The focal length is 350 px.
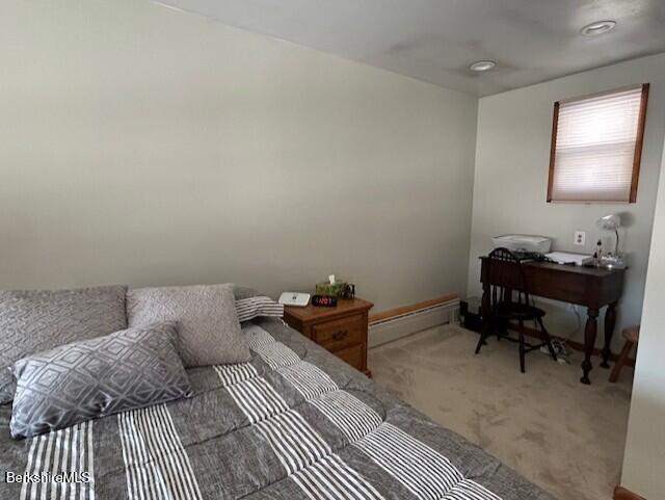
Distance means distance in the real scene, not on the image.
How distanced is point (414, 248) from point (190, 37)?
7.73 ft

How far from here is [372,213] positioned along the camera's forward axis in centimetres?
295

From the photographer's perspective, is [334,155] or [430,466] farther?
[334,155]

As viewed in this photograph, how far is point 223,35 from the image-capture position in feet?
6.87

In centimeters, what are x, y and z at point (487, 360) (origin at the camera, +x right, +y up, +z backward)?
(125, -89, -285)

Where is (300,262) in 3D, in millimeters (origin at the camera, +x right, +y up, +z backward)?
(-234, -92, -2607)

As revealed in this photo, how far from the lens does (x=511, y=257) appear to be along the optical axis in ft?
9.20

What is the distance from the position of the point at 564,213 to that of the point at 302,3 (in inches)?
105

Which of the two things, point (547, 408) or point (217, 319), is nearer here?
point (217, 319)

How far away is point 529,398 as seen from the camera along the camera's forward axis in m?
2.30

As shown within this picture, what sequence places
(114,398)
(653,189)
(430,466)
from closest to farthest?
(430,466)
(114,398)
(653,189)

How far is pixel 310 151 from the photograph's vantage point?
2.53m

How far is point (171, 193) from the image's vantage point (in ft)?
6.68

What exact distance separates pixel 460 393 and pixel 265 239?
5.47ft

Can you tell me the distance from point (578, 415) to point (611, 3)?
2.28 metres

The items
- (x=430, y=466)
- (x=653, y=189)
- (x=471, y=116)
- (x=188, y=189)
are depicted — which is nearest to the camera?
(x=430, y=466)

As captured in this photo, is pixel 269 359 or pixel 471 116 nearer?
pixel 269 359

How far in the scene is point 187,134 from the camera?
2041 mm

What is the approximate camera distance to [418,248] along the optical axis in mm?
3332

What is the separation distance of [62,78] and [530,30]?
2597 mm

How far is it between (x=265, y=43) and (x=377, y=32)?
71cm

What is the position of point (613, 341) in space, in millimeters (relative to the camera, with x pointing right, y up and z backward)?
(2248, -731, -2824)

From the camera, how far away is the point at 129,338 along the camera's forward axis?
1191 mm
